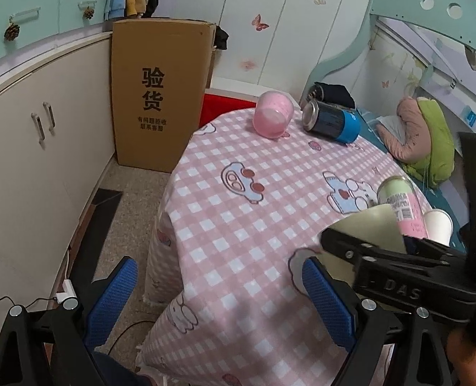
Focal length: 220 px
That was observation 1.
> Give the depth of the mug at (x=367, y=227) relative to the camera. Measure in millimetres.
Roughly 150 millimetres
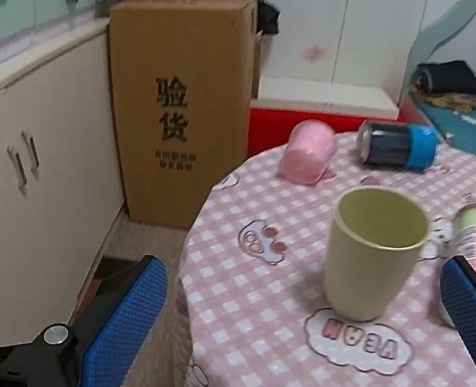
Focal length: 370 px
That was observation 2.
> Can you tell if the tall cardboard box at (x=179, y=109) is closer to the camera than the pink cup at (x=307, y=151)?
No
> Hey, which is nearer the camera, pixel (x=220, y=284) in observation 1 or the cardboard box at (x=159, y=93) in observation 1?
Pixel (x=220, y=284) in observation 1
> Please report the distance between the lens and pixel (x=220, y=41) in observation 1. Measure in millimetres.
Roughly 1150 millimetres
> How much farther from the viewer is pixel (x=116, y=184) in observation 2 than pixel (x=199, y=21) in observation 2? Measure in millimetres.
Roughly 358 millimetres
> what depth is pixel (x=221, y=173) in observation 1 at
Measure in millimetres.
Roughly 258 millimetres
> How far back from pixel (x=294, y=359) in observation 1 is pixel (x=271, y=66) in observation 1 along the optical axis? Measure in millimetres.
Roughly 1311 millimetres
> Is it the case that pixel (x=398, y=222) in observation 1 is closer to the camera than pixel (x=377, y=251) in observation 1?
No
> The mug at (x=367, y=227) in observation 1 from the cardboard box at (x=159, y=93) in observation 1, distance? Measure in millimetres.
Roughly 983 millimetres
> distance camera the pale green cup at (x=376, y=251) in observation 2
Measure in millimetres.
Roughly 236 millimetres
